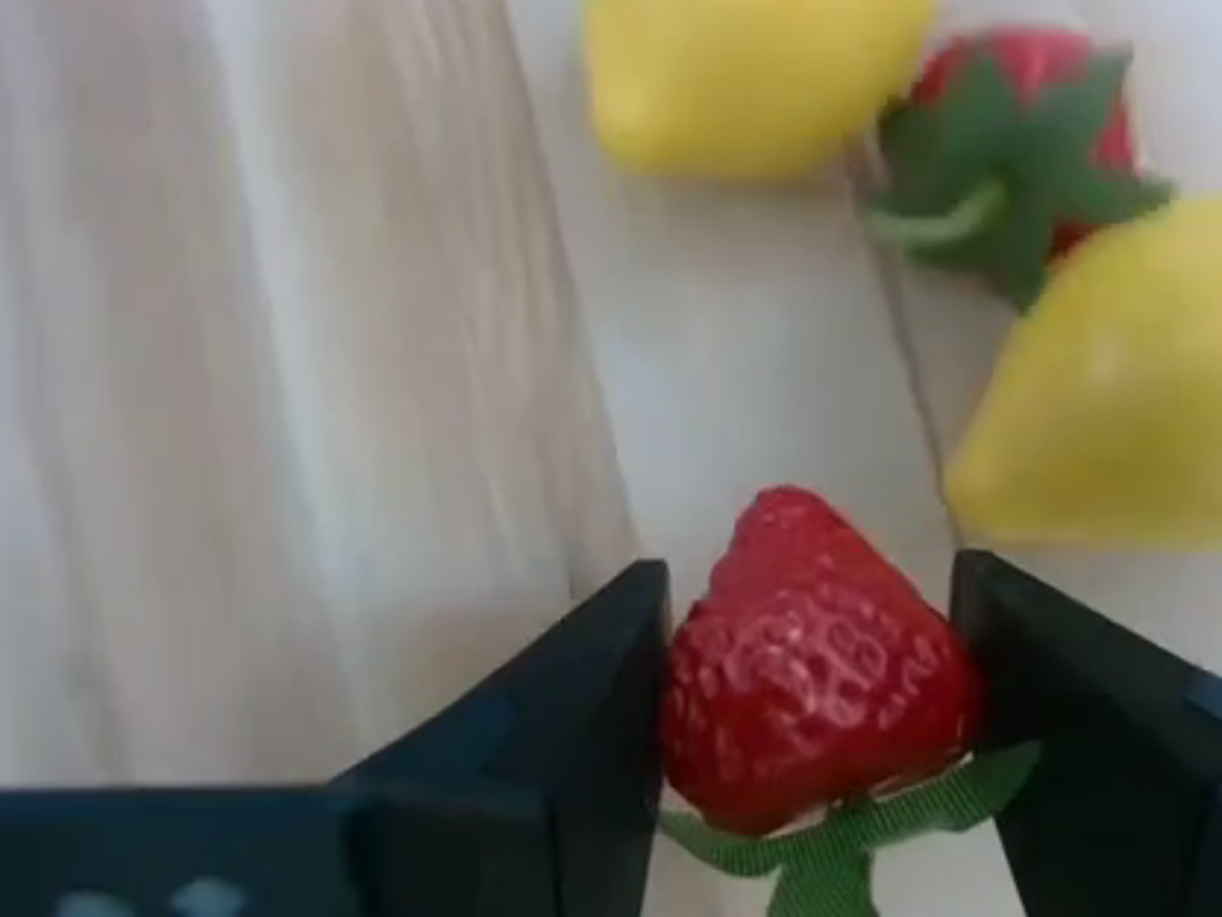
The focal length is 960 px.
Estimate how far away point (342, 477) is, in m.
0.134
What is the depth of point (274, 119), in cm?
14.1
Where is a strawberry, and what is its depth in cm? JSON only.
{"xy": [823, 689], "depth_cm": 8.3}
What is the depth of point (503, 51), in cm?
14.4
